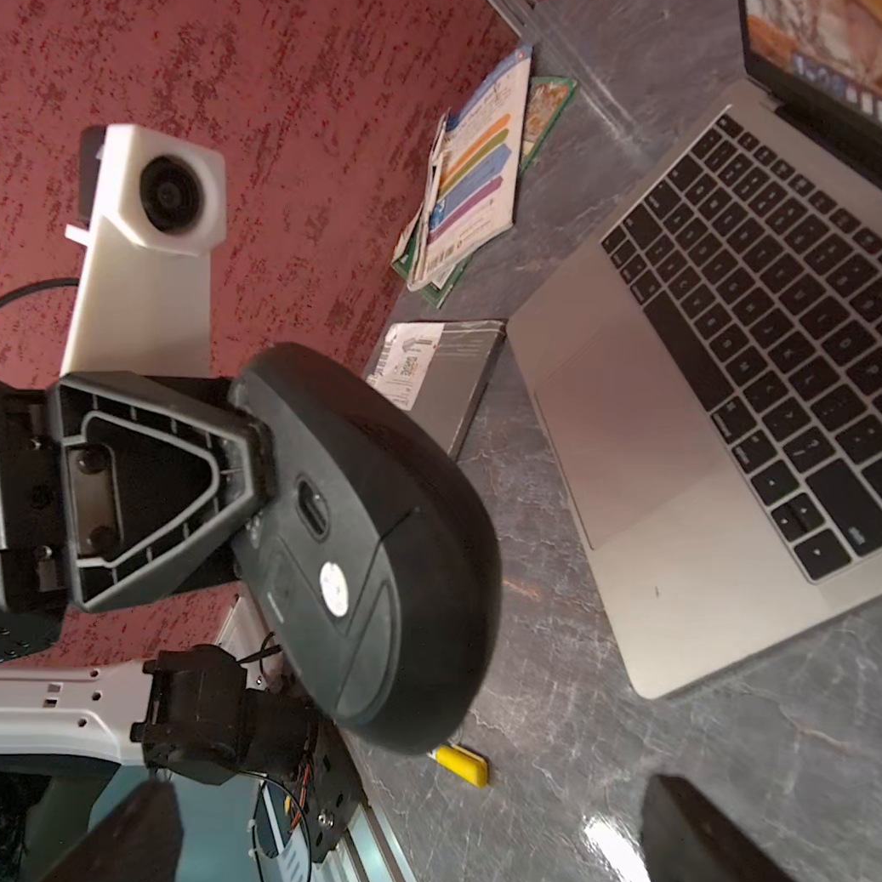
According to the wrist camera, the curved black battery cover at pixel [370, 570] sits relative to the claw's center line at 2.7 centimeters up.
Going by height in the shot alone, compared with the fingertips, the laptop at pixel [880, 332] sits higher.
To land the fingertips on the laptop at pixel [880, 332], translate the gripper 21.1 centimeters to the right, 3.1 centimeters up and 19.5 centimeters forward.
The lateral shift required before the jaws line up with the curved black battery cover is 0.7 centimeters to the left.
